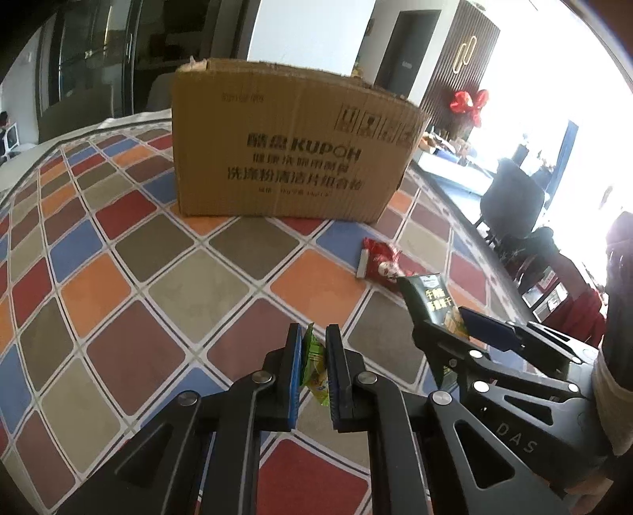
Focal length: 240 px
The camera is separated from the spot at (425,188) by 42.0 cm.
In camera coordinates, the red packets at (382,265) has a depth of 21.8 cm.
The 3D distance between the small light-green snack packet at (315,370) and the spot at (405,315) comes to 13.2 cm.
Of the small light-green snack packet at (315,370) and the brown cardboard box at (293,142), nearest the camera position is the small light-green snack packet.
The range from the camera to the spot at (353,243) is 25.9 cm.
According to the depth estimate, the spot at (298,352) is 9.5 cm from the camera.
